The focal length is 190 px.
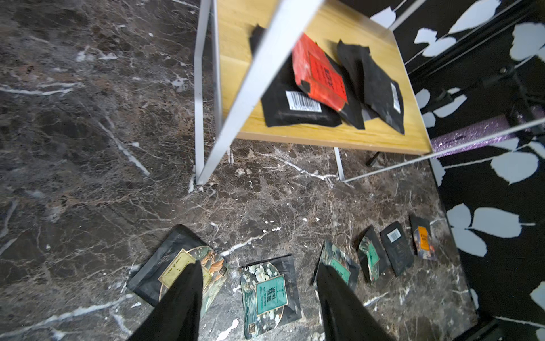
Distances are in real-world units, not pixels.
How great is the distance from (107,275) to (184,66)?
0.28 metres

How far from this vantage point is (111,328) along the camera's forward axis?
7.63 inches

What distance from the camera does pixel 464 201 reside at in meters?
0.59

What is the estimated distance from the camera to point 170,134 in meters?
0.27

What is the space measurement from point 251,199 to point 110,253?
17.6 centimetres

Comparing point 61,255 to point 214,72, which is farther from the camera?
point 61,255

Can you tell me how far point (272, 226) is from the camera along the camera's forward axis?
30.2cm

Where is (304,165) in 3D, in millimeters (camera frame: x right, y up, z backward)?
(70, 0, -365)

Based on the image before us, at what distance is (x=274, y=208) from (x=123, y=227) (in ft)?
0.66

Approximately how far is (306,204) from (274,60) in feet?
0.97

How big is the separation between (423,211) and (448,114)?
355mm

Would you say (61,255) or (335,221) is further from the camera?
(335,221)

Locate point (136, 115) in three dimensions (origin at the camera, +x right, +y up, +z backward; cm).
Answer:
(-17.7, 6.3, -25.8)

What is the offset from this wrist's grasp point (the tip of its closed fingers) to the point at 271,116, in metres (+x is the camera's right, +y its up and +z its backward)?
(0.003, 0.086, -0.053)

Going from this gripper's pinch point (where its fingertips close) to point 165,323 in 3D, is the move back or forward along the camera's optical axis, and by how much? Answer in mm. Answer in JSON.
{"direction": "back", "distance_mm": 43}

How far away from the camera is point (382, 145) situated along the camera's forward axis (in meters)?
0.21

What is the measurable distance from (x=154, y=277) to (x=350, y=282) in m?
0.31

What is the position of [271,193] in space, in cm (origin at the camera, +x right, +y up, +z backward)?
(0.7, -4.3, -31.8)

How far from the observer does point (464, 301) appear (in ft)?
1.56

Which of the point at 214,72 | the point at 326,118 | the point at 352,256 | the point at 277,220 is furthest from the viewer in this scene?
the point at 352,256

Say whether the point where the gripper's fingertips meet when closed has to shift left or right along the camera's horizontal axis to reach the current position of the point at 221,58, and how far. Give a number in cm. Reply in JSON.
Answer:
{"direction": "left", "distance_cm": 3.5}

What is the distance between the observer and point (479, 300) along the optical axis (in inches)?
21.46

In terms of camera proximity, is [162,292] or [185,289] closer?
[185,289]

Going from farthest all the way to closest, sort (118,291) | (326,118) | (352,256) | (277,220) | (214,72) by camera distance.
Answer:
(352,256) → (277,220) → (118,291) → (326,118) → (214,72)

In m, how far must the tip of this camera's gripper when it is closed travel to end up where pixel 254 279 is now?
0.19

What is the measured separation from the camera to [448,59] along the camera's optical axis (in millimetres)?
637

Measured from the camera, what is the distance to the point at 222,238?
0.870ft
